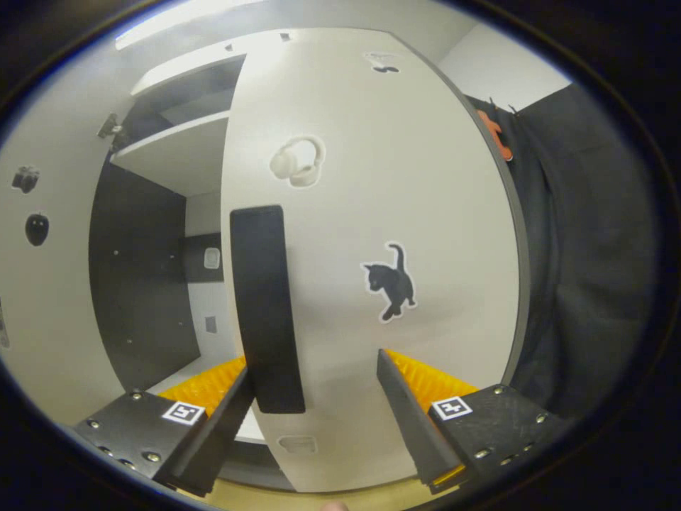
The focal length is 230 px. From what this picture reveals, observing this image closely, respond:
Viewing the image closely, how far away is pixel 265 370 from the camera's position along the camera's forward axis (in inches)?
4.34

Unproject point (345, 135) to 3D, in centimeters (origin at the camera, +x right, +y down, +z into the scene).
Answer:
(0.6, -10.7, 15.7)

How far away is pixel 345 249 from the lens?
0.491 ft

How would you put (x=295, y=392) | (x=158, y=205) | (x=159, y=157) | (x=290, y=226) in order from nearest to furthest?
(x=295, y=392) < (x=290, y=226) < (x=159, y=157) < (x=158, y=205)

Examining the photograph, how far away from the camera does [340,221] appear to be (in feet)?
0.494

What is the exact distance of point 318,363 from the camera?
0.468ft

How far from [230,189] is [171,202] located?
0.369 meters

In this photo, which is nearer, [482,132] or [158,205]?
[482,132]

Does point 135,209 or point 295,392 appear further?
point 135,209

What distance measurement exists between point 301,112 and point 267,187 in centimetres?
8.7

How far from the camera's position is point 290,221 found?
0.148m

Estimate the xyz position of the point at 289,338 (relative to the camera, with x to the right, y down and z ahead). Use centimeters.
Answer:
(-2.7, 5.1, 11.3)

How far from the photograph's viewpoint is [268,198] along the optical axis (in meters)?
0.148

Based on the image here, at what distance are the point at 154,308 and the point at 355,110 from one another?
0.444 metres

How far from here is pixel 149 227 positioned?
11.95 inches

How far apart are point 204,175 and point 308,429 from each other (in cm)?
47.5

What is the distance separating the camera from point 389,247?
0.152 metres

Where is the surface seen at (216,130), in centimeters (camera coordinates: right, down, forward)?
(-16.5, -20.0, 23.5)

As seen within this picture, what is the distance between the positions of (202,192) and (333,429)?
1.779 ft

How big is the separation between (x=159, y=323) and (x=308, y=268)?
362mm

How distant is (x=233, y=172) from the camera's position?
147 mm

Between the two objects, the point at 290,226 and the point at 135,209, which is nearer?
the point at 290,226

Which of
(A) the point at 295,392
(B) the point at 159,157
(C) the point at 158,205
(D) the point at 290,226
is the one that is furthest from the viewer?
(C) the point at 158,205
